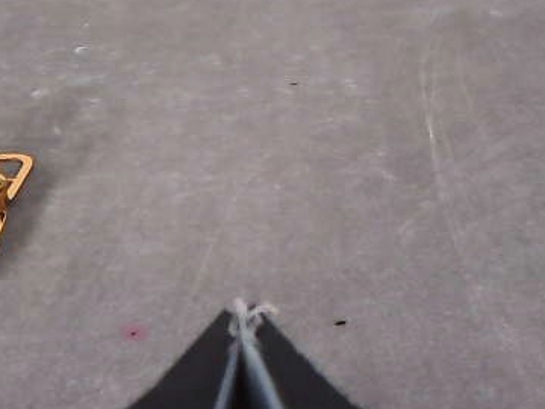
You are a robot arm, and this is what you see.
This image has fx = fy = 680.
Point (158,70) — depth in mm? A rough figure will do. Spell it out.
five hundred sixteen millimetres

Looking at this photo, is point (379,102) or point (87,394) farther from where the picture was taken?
point (379,102)

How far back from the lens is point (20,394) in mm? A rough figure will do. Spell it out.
two hundred sixty-six millimetres

